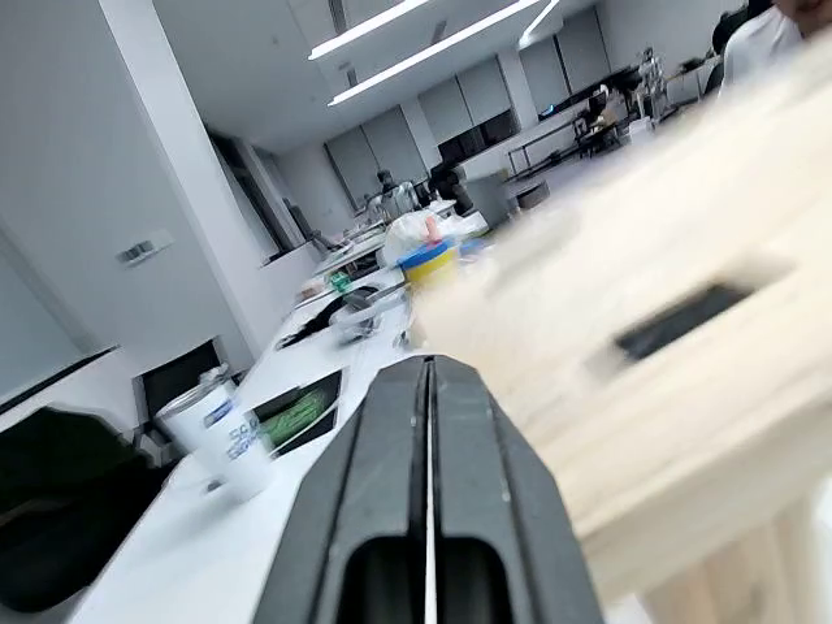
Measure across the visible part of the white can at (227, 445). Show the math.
Real size ≈ 17.5 cm
Edges: (188, 393), (262, 490)
Apparent size = √((262 − 188)² + (490 − 393)²) = 122 px
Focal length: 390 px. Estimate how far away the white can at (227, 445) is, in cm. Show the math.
Distance from the camera = focal length × real size / apparent size = 390 × 17.5 / 122 = 55.9 cm
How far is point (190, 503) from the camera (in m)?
0.64
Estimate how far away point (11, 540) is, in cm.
112.5
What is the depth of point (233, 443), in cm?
55.5
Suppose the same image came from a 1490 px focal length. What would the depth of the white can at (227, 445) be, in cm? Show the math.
Distance from the camera = focal length × real size / apparent size = 1490 × 17.5 / 122 = 213.7 cm
